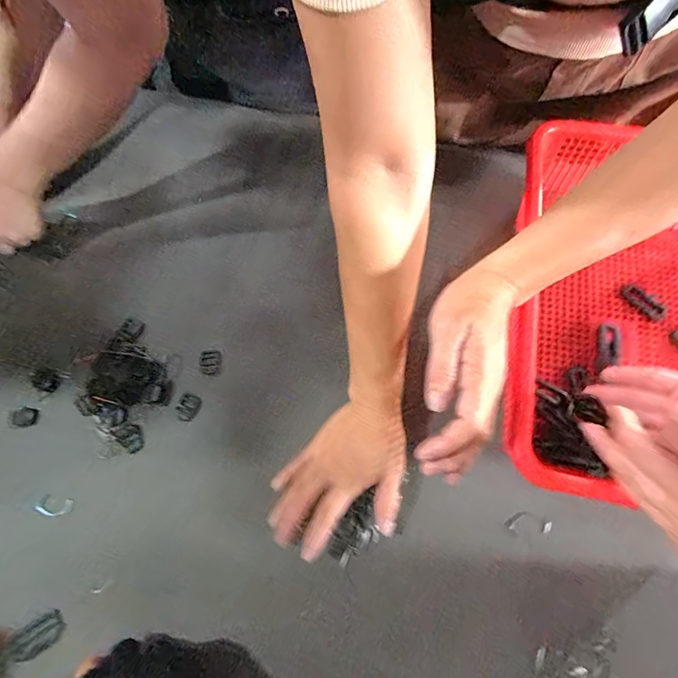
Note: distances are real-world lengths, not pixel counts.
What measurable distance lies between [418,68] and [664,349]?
389 mm

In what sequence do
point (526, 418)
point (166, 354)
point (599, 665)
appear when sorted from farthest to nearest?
point (166, 354) → point (599, 665) → point (526, 418)

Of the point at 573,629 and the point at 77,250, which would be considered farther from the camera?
the point at 77,250

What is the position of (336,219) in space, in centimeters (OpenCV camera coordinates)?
(-0.2, -9.3, 31.1)

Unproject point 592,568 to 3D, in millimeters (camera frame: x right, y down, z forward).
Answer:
(233, 210, 368)

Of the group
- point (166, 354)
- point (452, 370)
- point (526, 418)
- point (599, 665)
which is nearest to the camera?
point (452, 370)

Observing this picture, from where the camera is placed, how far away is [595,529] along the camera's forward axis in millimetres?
378

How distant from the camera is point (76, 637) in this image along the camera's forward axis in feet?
1.196

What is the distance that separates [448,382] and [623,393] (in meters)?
0.196

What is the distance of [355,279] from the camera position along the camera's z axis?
326mm

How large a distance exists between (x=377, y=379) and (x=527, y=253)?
6.20 inches

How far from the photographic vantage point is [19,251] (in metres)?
0.480

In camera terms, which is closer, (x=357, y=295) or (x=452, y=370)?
(x=452, y=370)

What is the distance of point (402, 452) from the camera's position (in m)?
0.380

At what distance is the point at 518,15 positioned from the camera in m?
0.334

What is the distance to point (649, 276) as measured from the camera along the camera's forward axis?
462mm

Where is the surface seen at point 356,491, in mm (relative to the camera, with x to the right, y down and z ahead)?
(16, 140, 368)

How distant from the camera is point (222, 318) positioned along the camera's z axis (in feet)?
1.618

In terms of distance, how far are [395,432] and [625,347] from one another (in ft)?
0.880

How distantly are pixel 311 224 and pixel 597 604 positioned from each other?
0.495 metres

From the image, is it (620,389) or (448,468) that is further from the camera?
(620,389)

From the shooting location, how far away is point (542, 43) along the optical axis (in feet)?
1.159

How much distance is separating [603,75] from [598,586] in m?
0.482
